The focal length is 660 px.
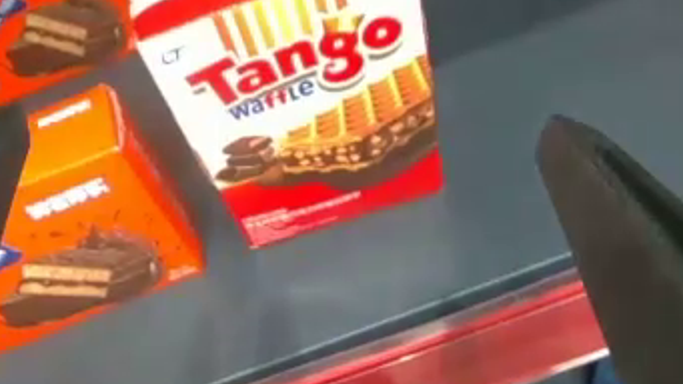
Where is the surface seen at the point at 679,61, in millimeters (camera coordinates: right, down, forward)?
(160, -64, 352)

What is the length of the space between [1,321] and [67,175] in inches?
4.06

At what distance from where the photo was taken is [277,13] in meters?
0.223

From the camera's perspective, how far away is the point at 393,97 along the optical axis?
0.271m

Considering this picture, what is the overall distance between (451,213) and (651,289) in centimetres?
21.7

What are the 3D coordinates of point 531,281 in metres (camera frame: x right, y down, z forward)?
(0.077, 0.036, 0.296)

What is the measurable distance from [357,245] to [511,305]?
2.77 inches

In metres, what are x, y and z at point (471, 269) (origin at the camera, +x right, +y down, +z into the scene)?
(0.054, 0.032, 0.302)

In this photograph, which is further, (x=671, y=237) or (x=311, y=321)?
(x=311, y=321)

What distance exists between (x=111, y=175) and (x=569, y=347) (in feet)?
0.673

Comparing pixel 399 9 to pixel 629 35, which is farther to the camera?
pixel 629 35

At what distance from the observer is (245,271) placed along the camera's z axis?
31.8 centimetres

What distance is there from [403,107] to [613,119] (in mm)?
118

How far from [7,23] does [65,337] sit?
0.198 m

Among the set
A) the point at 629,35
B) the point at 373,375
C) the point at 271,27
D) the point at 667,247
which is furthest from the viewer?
the point at 629,35

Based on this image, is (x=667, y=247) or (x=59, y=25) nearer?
(x=667, y=247)

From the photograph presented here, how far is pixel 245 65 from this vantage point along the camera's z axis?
0.773 ft

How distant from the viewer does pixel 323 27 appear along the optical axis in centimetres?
23.4

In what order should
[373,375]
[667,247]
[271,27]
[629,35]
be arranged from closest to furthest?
1. [667,247]
2. [271,27]
3. [373,375]
4. [629,35]

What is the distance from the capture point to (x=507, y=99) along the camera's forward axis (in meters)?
0.355

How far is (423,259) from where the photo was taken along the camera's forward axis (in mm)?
308

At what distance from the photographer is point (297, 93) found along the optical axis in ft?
0.835

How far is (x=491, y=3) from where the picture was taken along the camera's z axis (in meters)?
0.400
